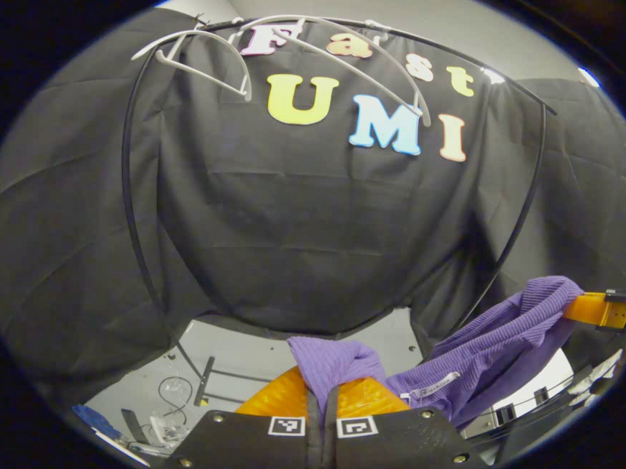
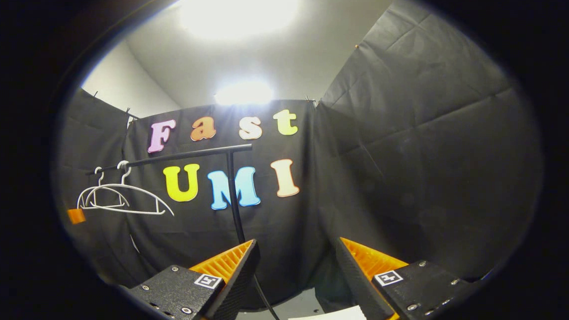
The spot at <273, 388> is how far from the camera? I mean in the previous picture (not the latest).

8.9cm

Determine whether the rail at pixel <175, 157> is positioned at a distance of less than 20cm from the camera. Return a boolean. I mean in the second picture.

false

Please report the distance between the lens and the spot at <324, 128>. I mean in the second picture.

117.7cm

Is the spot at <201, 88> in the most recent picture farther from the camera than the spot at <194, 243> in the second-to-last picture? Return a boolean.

true

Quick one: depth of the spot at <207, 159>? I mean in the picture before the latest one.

89.4cm

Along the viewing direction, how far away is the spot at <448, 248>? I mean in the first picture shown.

116.4cm

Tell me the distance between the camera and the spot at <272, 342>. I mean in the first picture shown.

104.7cm

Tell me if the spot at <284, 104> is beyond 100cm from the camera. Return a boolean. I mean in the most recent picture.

true

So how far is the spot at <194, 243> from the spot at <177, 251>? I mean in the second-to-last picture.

11.3cm

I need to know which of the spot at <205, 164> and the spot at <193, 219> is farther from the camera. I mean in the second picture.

the spot at <205, 164>

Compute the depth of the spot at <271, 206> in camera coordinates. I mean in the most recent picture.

107.3cm

